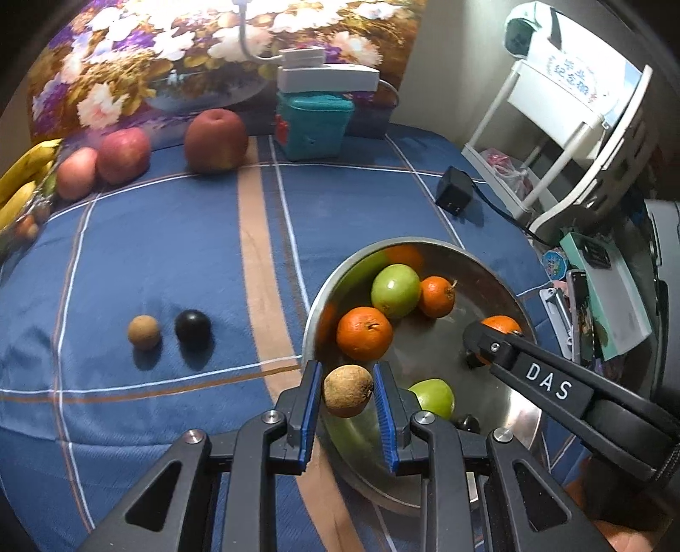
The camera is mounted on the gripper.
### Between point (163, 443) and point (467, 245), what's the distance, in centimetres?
36.4 cm

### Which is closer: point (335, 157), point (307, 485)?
Point (307, 485)

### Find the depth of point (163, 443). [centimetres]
12.6 cm

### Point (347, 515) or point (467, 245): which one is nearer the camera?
Point (347, 515)

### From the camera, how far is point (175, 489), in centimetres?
4.2 cm

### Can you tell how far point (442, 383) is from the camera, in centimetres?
16.7 cm

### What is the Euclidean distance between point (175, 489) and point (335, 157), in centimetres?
35.8 cm

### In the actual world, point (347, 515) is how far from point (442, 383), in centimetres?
11.8 cm

